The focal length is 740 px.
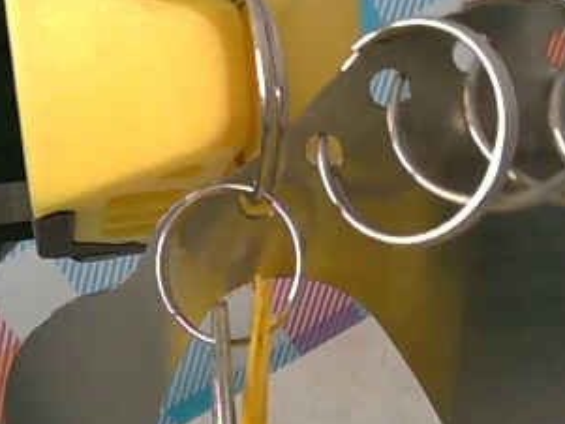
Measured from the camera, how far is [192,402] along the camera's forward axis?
34.76 inches

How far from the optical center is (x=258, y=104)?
7.9 centimetres

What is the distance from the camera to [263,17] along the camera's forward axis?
77 mm

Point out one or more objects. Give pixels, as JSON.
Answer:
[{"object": "keyring", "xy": [513, 160]}]

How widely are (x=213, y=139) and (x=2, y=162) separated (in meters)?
0.087

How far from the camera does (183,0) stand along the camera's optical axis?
3.13 inches

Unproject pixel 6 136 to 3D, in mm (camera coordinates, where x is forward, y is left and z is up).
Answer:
(146, 56, 15)

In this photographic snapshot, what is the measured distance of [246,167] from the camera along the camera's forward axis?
3.35 inches

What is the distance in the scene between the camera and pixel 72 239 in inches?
4.23

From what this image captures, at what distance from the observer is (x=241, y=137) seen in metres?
0.079

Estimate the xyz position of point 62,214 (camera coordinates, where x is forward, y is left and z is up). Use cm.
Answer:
(9.4, 2.9, 0.0)

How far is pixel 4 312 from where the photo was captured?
2.633ft

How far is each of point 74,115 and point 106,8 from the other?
0.014m
